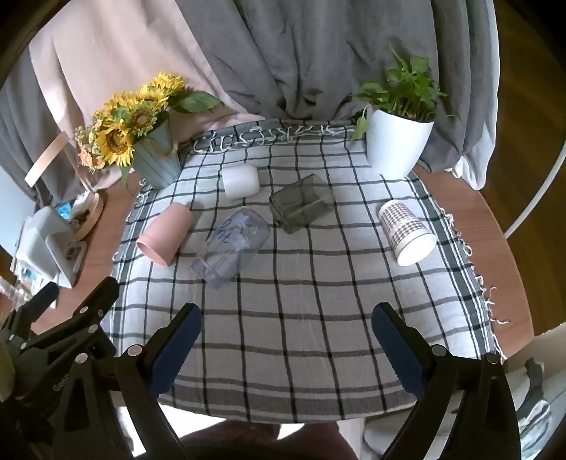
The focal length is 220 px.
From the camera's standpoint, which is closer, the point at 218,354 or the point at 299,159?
the point at 218,354

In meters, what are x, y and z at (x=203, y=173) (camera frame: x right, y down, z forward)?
(-0.202, -0.172, 0.490)

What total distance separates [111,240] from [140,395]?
1.810 feet

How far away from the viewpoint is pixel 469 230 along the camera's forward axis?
1.104 ft

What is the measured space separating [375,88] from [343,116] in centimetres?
22.8

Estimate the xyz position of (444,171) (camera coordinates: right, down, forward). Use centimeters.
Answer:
(41.2, -18.8, 43.6)

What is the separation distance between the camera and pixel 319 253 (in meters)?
0.344

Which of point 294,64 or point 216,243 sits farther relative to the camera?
point 294,64

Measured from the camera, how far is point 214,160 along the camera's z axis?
1.685 ft

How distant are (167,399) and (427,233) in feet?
1.500

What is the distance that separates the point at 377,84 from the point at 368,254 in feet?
0.976

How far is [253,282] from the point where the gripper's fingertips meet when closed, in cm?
20.6

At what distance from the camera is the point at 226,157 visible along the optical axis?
51.2 centimetres

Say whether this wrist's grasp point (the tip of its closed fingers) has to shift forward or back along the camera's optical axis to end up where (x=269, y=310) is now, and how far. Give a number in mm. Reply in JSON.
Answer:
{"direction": "forward", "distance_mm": 173}

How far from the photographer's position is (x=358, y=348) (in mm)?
259

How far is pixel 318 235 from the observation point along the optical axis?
0.362 m

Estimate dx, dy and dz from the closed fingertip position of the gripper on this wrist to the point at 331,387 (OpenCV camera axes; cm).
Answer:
(5.7, 15.1, 10.5)

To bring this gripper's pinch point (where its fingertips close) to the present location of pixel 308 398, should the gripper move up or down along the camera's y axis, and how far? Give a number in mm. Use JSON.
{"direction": "down", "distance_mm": 164}

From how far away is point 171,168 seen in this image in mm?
465

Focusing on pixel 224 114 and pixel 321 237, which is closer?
pixel 321 237

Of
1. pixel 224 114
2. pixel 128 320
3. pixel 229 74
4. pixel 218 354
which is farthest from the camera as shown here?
pixel 224 114

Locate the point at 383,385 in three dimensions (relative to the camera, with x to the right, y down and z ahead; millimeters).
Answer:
(130, 190, 224)

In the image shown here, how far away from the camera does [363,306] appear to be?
290mm

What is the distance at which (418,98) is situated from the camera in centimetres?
25.7

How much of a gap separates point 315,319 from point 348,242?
0.137 meters

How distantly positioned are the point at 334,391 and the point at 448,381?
237 mm

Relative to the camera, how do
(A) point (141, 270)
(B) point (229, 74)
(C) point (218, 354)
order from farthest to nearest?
(B) point (229, 74) → (A) point (141, 270) → (C) point (218, 354)
